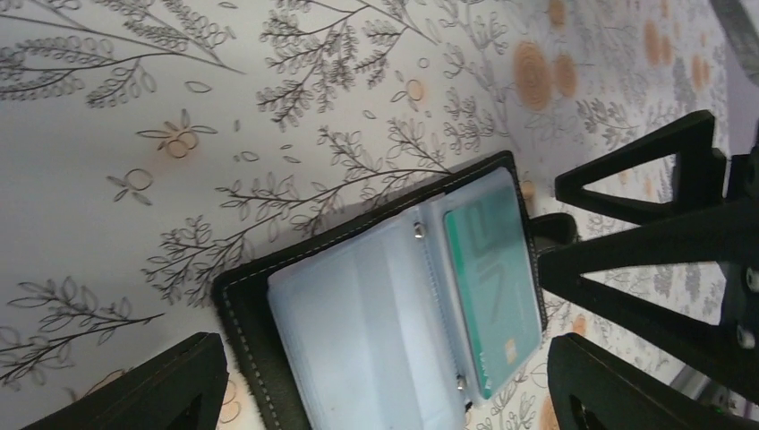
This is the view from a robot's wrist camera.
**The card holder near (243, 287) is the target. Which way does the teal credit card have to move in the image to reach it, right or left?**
Left

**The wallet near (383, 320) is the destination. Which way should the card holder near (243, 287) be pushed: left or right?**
Right

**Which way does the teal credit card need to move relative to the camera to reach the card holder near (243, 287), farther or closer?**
Closer

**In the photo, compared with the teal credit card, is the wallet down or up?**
Down

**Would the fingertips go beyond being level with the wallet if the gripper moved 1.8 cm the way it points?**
No

